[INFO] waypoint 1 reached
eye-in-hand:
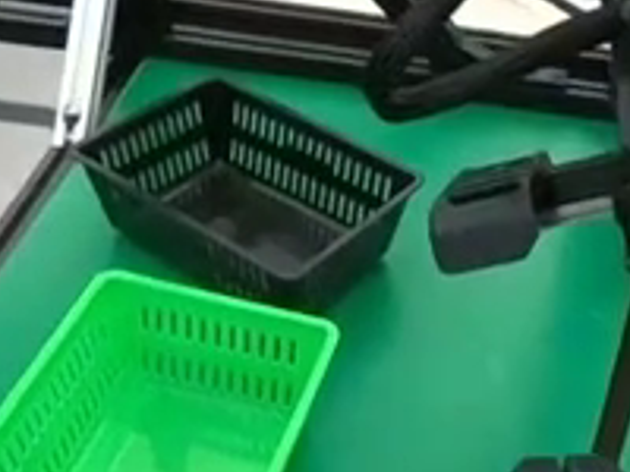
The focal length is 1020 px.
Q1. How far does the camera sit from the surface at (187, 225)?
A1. about 52.1 cm

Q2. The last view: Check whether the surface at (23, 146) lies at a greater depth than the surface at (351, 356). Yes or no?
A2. yes

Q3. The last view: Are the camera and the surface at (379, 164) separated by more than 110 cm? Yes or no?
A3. no

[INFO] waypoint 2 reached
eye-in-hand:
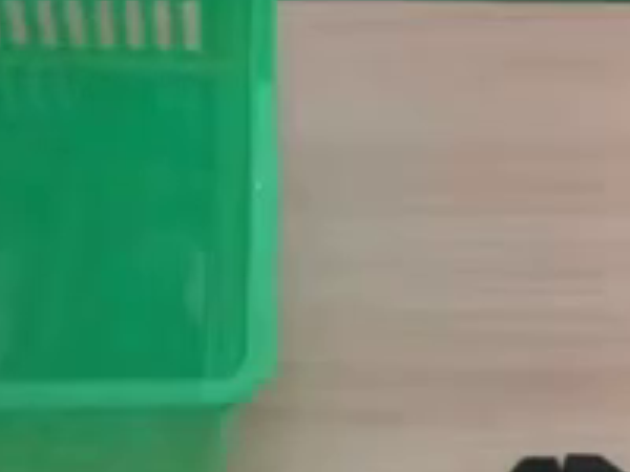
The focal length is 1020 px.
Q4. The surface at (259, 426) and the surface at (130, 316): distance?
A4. about 4.0 cm

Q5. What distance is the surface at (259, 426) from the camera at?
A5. about 21.5 cm

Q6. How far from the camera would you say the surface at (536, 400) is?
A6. about 21.8 cm

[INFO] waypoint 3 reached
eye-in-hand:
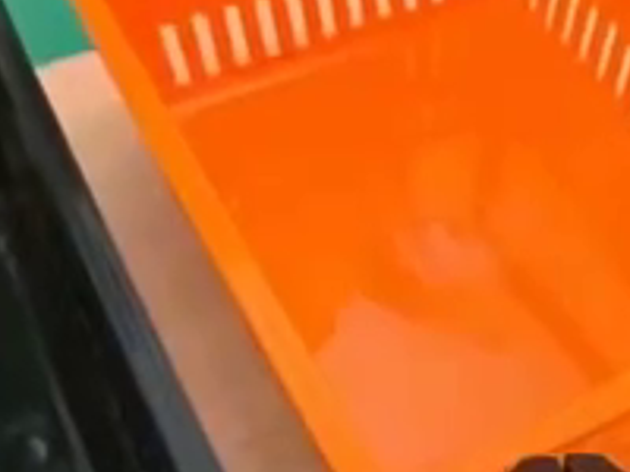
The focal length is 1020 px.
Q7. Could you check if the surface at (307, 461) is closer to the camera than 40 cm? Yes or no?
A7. yes

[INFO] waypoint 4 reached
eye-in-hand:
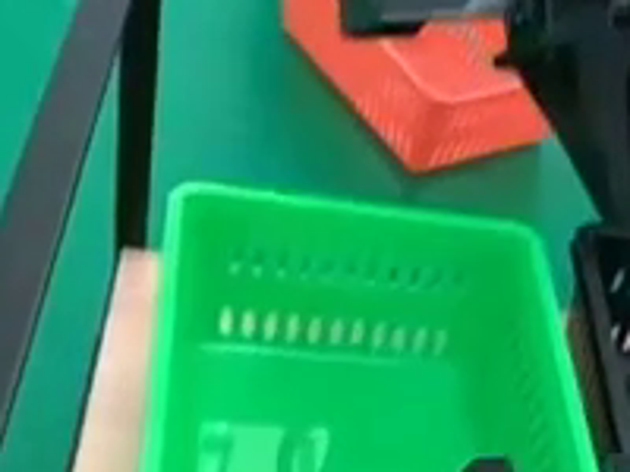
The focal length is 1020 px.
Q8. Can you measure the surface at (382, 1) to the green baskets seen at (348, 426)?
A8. about 13.1 cm

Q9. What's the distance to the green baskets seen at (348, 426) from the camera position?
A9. about 32.0 cm

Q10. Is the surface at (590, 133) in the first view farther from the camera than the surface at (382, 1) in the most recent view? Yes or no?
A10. yes

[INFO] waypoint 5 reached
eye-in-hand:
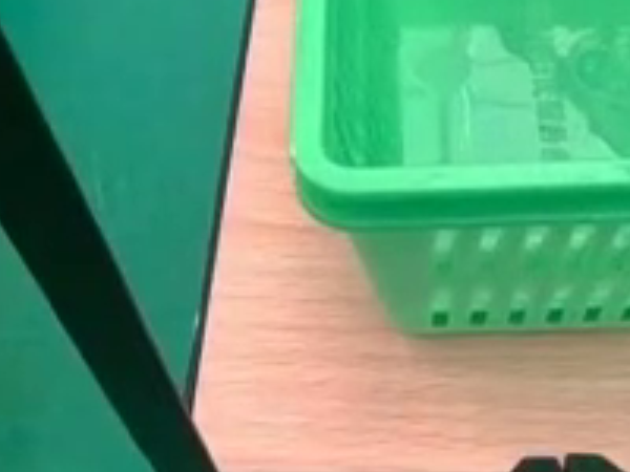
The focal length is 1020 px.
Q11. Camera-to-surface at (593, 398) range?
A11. about 18.4 cm

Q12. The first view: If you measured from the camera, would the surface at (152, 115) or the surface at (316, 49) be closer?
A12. the surface at (152, 115)

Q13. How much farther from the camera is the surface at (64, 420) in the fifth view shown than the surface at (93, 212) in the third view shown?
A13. 10.2 cm

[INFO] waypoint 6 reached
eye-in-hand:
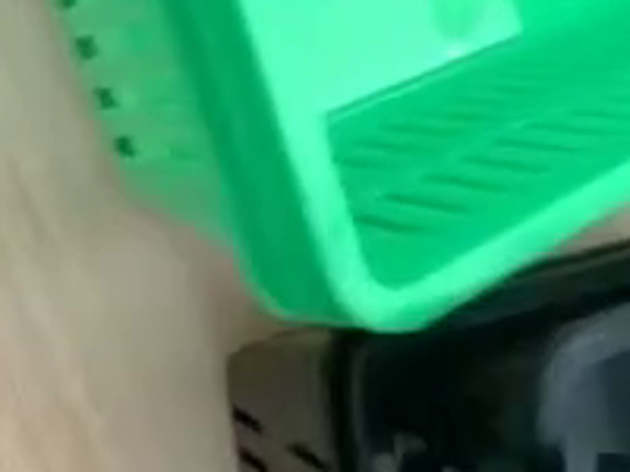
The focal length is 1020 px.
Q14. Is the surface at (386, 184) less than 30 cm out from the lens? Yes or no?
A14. yes

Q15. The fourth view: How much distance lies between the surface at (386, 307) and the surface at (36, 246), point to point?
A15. about 16.6 cm

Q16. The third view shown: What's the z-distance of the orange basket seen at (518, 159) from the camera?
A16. about 21.8 cm

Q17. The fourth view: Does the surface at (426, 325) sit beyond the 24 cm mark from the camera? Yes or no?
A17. yes

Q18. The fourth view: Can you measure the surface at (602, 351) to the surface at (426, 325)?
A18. about 6.1 cm

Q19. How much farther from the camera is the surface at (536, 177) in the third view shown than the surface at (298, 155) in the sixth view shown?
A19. 11.4 cm

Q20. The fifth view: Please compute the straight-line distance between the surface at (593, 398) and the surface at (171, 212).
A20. about 13.2 cm

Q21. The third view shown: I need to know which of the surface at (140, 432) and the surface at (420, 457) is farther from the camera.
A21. the surface at (420, 457)

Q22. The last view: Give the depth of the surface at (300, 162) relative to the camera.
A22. about 10.0 cm

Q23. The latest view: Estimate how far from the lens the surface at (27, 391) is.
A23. about 15.8 cm

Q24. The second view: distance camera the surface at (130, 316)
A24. about 23.3 cm

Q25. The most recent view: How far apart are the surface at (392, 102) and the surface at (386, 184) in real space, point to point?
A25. about 3.9 cm

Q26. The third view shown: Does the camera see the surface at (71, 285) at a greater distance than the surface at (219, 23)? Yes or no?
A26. no

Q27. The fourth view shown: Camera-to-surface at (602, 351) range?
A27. about 29.8 cm

